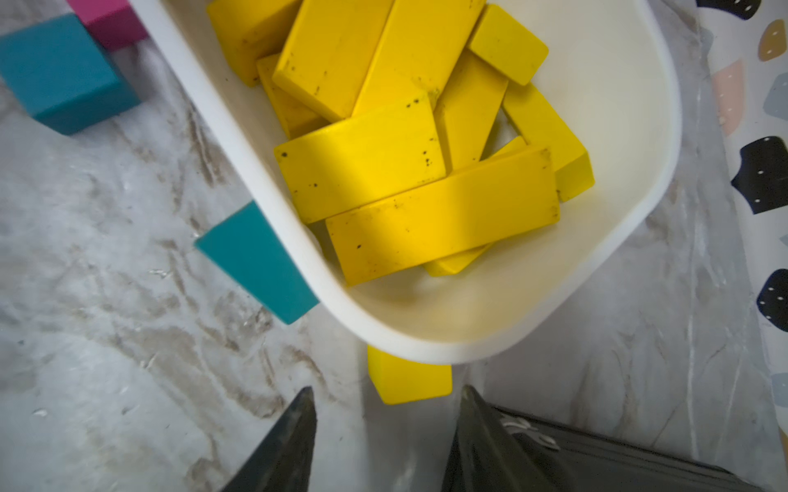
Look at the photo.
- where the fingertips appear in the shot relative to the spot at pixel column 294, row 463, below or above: above
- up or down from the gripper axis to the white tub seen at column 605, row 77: up
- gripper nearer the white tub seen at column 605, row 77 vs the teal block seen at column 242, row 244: the teal block
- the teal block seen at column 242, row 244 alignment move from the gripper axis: left: 5.0 cm, up: 4.6 cm
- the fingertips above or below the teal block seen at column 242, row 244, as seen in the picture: below
